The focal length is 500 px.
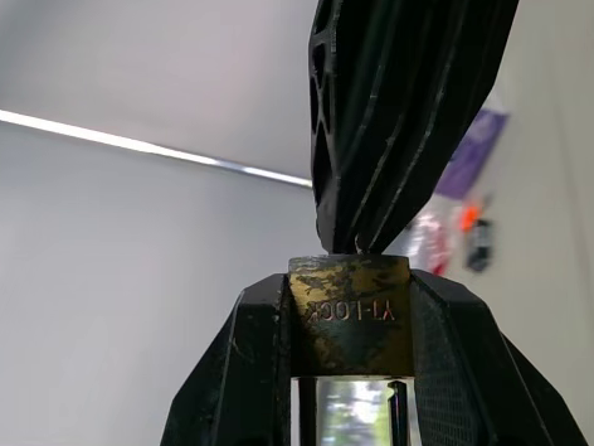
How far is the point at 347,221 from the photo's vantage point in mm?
94

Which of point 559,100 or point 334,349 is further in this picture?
point 559,100

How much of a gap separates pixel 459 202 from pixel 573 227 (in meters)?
0.251

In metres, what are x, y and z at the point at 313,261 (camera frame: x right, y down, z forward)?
(0.003, 0.007, 0.096)

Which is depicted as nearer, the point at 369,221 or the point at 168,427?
the point at 168,427

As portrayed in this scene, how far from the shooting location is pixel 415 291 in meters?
0.089

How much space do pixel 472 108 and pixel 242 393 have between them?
0.058 m

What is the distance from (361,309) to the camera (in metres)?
0.092

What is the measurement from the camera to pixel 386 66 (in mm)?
80

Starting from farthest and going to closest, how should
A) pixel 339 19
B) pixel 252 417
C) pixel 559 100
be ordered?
pixel 559 100 > pixel 339 19 > pixel 252 417

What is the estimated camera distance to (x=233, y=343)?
7.1 cm

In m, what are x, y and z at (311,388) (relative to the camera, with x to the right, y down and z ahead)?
(0.003, 0.032, 0.094)

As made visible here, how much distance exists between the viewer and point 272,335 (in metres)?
0.073

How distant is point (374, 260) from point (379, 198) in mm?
12

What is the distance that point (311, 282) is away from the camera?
0.310ft

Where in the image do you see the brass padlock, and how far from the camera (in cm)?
(349, 330), 9.1 cm

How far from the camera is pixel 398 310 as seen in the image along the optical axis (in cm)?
9.2
